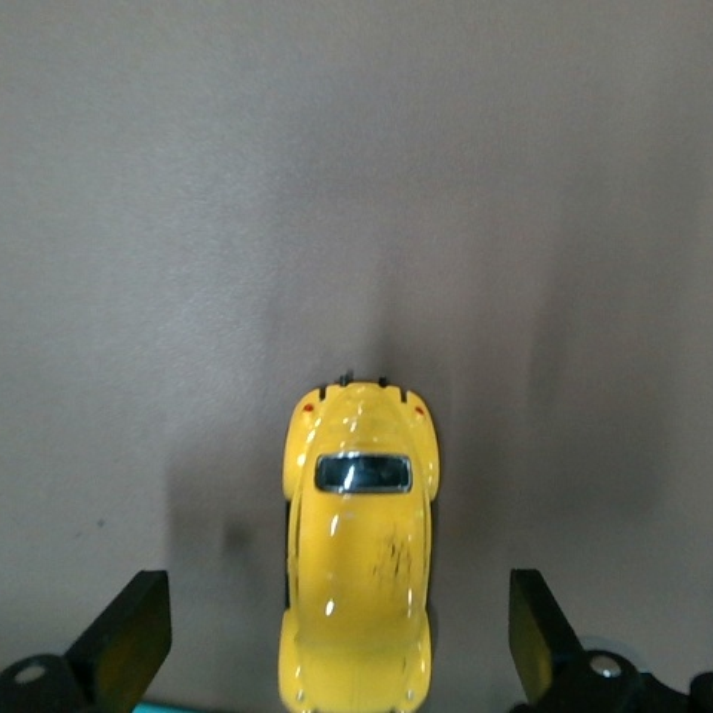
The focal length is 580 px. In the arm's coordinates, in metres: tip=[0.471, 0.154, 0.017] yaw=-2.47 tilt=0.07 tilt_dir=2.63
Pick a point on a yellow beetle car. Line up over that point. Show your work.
Yellow beetle car: at (361, 453)
Spot straight below the gripper: (341, 580)
Offset right in the image: about 0.008 m
Offset up in the image: about 0.040 m
Image right, in the arm's axes = (cos(yaw), sin(yaw)) = (cos(-2.47), sin(-2.47)) = (-0.783, -0.622)
Image up, in the arm's axes = (-sin(yaw), cos(yaw)) = (0.622, -0.783)
Move = offset right * image right + offset up * image up = 0.008 * (-0.783, -0.622) + 0.040 * (0.622, -0.783) = (0.019, -0.036) m
New position = tip + move = (0.471, 0.154) + (0.019, -0.036) = (0.490, 0.118) m
Distance to move = sqrt(0.019^2 + (-0.036)^2) = 0.041 m
Already lined up (within 0.02 m)? 0.041 >= 0.02, so no
